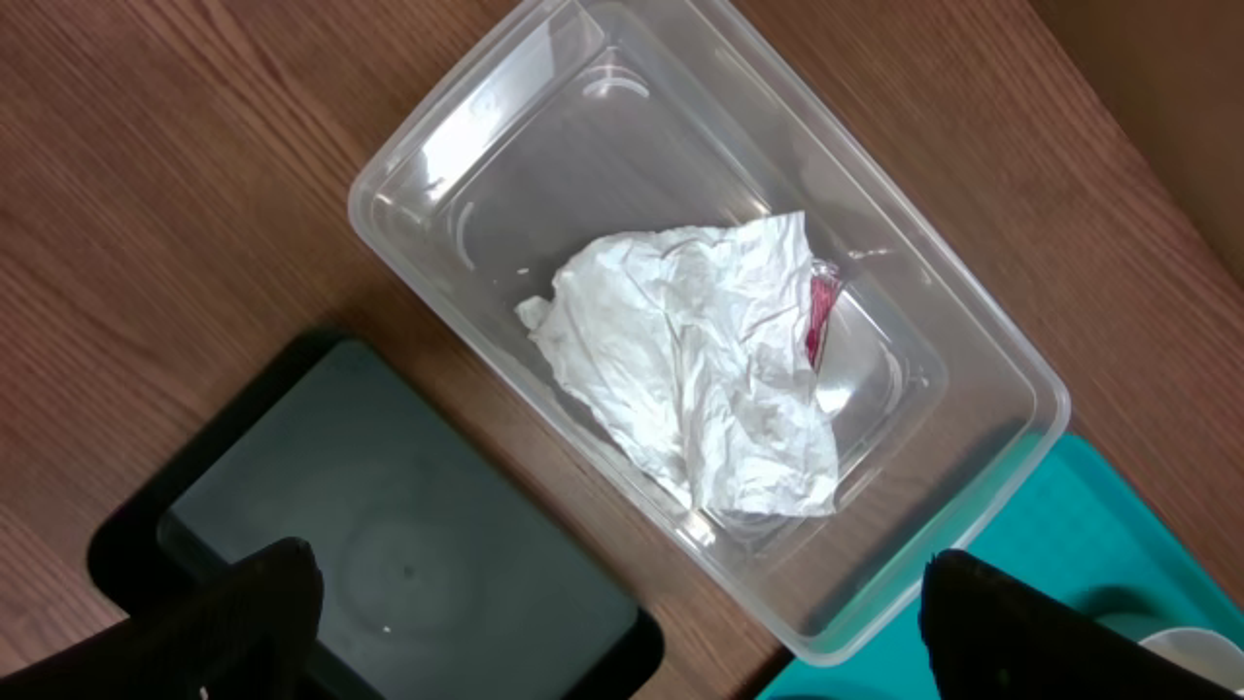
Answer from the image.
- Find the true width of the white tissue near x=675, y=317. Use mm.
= 133
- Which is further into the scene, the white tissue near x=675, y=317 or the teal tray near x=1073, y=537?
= teal tray
